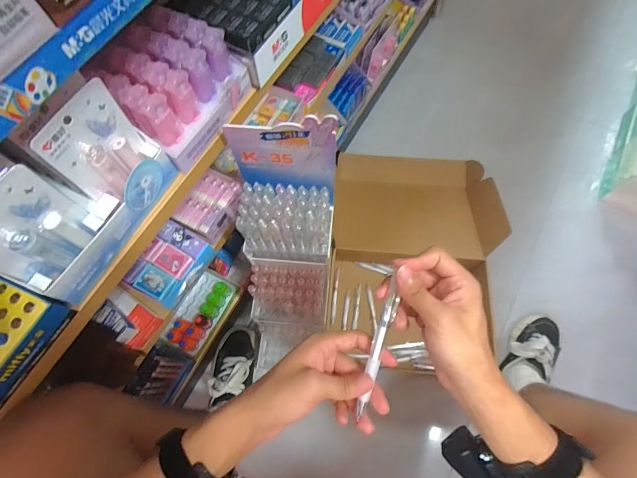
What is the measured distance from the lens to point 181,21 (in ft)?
1.294

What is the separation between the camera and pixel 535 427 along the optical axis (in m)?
0.265

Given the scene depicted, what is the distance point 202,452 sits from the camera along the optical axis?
28.1 cm

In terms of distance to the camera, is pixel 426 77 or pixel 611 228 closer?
pixel 611 228

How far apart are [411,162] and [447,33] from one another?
481 mm

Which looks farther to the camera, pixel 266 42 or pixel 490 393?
pixel 266 42

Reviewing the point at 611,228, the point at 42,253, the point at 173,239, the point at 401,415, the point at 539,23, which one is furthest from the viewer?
the point at 539,23

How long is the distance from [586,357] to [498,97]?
2.556 feet

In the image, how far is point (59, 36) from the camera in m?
0.226

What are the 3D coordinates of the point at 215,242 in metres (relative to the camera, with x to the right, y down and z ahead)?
(-0.168, 0.006, 0.558)

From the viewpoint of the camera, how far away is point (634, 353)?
2.552 feet

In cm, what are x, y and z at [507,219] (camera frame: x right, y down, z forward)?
(44.0, -4.5, 80.1)

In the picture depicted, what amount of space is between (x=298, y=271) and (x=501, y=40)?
3.361 ft

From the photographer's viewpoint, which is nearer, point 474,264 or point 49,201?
point 49,201

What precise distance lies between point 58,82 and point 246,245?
33.6cm

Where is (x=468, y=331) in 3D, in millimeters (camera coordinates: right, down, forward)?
(121, 75, 279)

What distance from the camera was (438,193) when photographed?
0.928 metres

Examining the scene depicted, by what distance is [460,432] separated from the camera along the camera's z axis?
1.072 ft

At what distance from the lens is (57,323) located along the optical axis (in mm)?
335

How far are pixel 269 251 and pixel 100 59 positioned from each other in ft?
1.077

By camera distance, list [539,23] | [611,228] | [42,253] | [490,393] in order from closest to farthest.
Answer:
[490,393], [42,253], [611,228], [539,23]

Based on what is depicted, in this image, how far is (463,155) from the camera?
110.3 centimetres

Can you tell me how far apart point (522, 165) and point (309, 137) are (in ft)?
2.841
